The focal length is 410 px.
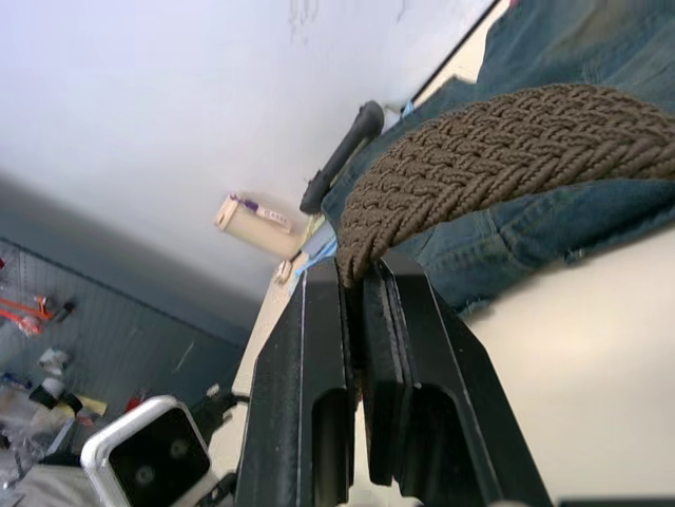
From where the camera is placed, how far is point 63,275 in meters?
0.923

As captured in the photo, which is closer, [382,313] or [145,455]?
[382,313]

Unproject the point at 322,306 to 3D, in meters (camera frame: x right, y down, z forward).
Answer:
(-0.003, 0.010, 0.070)

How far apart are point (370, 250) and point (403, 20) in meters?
0.646

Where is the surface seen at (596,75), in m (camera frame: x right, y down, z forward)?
(0.186, -0.124, 0.294)

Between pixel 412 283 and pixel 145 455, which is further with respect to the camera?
pixel 145 455

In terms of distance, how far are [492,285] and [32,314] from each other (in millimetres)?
1166

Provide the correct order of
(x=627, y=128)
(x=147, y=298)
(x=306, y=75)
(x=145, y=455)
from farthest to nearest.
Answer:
(x=147, y=298) → (x=306, y=75) → (x=145, y=455) → (x=627, y=128)

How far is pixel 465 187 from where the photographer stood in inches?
2.78

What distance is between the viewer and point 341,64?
0.683 m

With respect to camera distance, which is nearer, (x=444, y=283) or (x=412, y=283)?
(x=412, y=283)

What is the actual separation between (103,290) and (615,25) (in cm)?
101.5

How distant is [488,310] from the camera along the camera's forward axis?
0.928 feet

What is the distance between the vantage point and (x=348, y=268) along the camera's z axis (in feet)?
0.254

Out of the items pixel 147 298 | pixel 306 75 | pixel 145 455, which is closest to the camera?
pixel 145 455

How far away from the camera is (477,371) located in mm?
62

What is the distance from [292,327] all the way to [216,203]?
91.2cm

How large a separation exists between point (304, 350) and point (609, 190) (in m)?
0.220

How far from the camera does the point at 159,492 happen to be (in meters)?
0.191

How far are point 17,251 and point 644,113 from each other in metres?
1.115

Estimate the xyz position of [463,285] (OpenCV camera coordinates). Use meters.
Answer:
(0.090, 0.027, 0.297)

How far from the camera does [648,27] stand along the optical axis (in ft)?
0.886

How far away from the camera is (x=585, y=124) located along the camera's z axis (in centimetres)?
6.9
